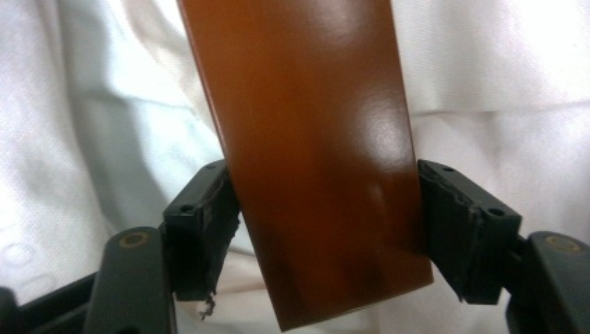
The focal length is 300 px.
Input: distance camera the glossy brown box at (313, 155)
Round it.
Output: Approximately 7 cm.
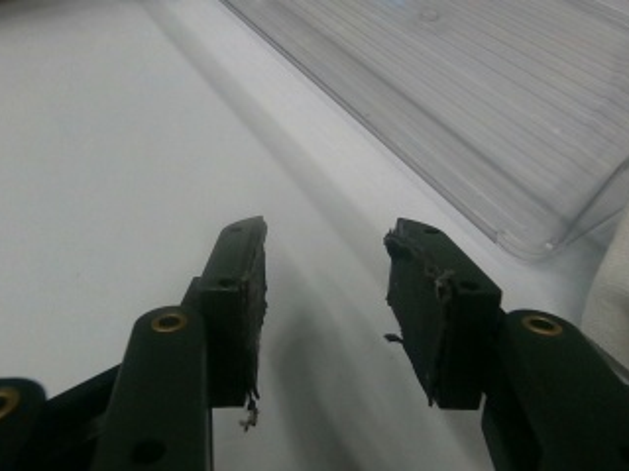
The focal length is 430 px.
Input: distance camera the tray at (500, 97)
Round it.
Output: Approximately 18 cm.
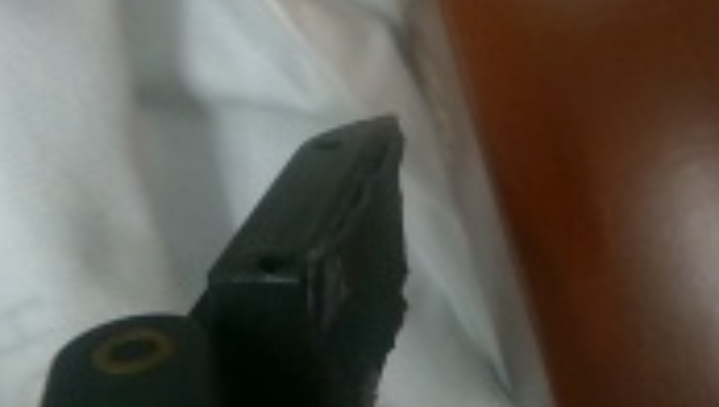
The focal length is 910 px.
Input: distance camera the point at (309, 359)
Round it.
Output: Approximately 8 cm.
